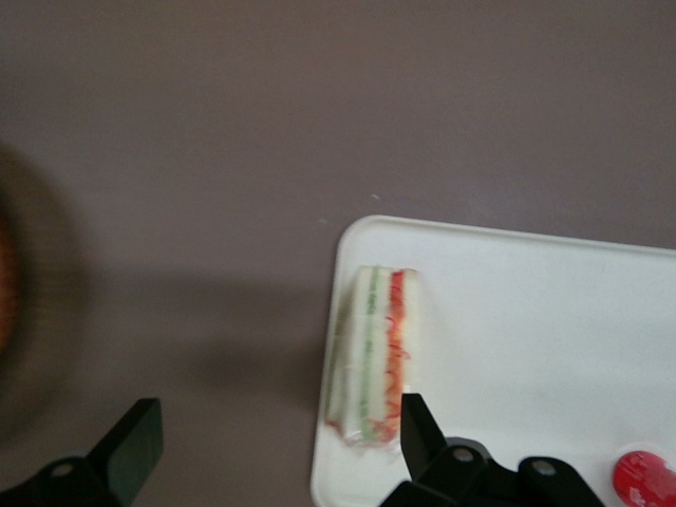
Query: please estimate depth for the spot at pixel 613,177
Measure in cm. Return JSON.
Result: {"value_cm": 35.2}
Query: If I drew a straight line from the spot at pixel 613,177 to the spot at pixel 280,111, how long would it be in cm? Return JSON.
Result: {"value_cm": 29.3}
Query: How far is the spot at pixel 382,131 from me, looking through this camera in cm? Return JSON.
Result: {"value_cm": 35.3}
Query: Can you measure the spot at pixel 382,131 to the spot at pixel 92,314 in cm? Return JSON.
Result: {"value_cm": 29.9}
